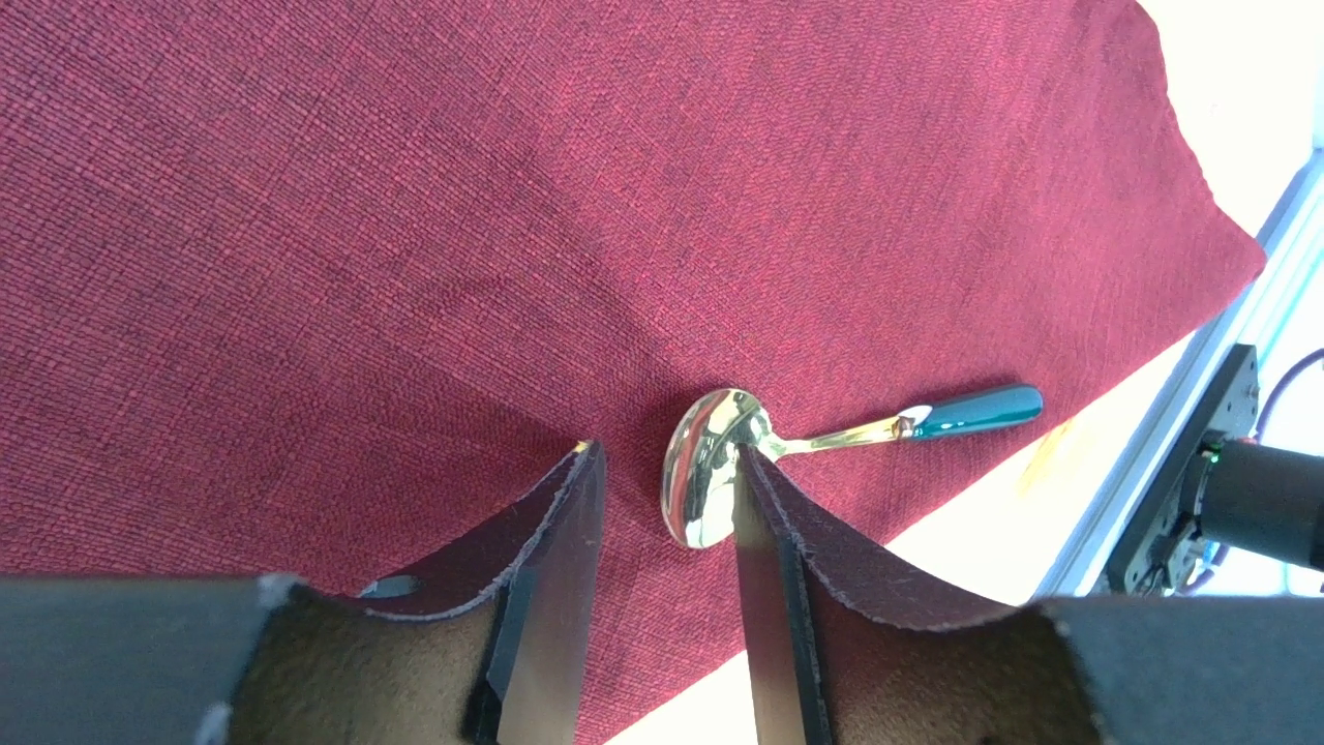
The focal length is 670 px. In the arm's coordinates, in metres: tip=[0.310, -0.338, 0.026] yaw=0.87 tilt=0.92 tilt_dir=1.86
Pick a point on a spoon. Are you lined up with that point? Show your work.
Spoon: pixel (724, 422)
Where the gripper would land if lowered straight down: (632, 450)
Offset right in the image ≈ 0.020 m
Offset up in the image ≈ 0.005 m
Image right, in the arm's axes = (cos(yaw), sin(yaw)) = (cos(0.87), sin(0.87)) = (0.645, 0.764)
Image up, in the arm's axes = (-sin(yaw), cos(yaw)) = (-0.764, 0.645)
Move = offset right × image right + offset up × image up = 0.020 × (0.645, 0.764) + 0.005 × (-0.764, 0.645) = (0.009, 0.019) m
New position = tip + move = (0.310, -0.338) + (0.009, 0.019) = (0.319, -0.319) m
Distance to move = √(0.009² + 0.019²) = 0.021 m
Lined up (within 0.02 m)? 0.021 ≥ 0.02, so no
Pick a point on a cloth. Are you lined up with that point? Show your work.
Cloth: pixel (411, 234)
Where the gripper would land if lowered straight down: (632, 450)
Offset right in the image ≈ -0.050 m
Offset up in the image ≈ 0.048 m
Image right, in the arm's axes = (cos(yaw), sin(yaw)) = (cos(0.87), sin(0.87)) = (0.645, 0.764)
Image up, in the arm's axes = (-sin(yaw), cos(yaw)) = (-0.764, 0.645)
Move = offset right × image right + offset up × image up = -0.050 × (0.645, 0.764) + 0.048 × (-0.764, 0.645) = (-0.069, -0.007) m
New position = tip + move = (0.310, -0.338) + (-0.069, -0.007) = (0.241, -0.345) m
Distance to move = √((-0.069)² + (-0.007)²) = 0.069 m
Lined up (within 0.02 m)? 0.069 ≥ 0.02, so no
